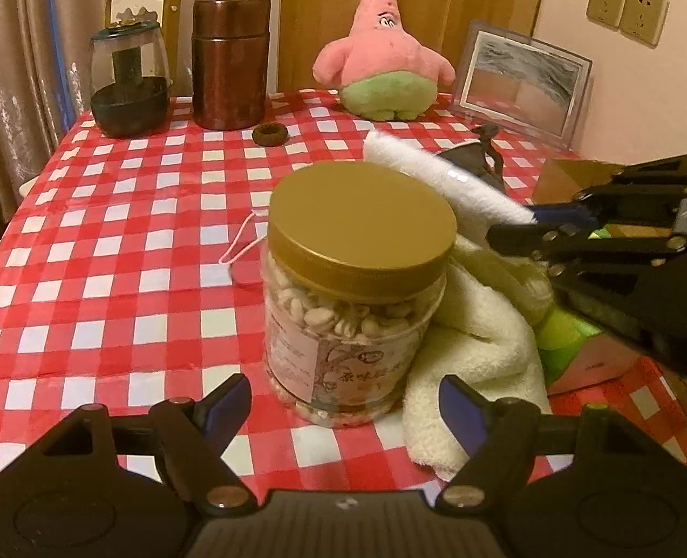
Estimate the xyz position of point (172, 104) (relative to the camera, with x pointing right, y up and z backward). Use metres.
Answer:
(-0.284, 0.290, -0.583)

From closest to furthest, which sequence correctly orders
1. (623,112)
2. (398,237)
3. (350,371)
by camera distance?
(398,237) < (350,371) < (623,112)

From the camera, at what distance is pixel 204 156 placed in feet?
1.538

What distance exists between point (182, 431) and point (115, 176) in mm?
442

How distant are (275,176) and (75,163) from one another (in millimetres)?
282

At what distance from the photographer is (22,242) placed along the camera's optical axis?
0.324 m

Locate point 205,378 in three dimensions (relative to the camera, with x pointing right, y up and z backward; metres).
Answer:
(-0.094, -0.067, -0.257)

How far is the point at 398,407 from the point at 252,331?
11.9 centimetres

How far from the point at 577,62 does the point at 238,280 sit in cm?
61.5

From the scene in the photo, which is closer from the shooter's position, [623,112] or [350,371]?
[350,371]

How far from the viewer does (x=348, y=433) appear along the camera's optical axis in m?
0.241

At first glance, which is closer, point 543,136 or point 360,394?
point 360,394

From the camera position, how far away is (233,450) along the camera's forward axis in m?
0.224

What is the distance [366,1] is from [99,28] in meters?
1.143

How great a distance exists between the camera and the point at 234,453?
222 millimetres

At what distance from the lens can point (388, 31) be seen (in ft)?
1.680

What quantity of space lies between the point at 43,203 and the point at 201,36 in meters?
0.289

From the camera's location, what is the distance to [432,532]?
0.168 ft

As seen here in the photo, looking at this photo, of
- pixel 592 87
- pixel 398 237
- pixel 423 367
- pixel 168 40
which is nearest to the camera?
pixel 398 237

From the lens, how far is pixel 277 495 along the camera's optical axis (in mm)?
60

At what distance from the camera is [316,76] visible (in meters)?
0.527

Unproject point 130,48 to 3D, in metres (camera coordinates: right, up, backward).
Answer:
(-0.285, 0.309, -0.420)
